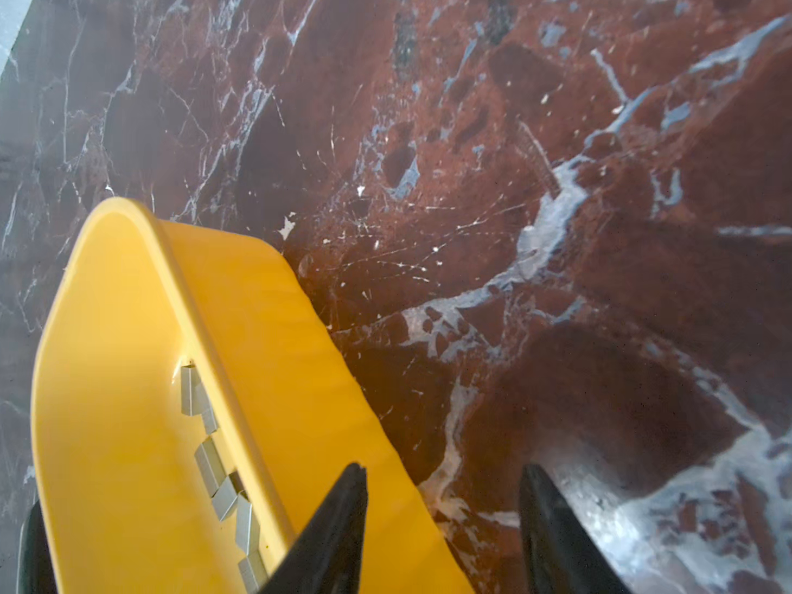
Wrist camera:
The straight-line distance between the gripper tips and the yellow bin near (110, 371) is 198 millimetres.
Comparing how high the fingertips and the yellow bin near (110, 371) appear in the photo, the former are lower.
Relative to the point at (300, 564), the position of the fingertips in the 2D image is higher.
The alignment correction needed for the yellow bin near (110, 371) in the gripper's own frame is 170 millimetres left and 43 millimetres down.
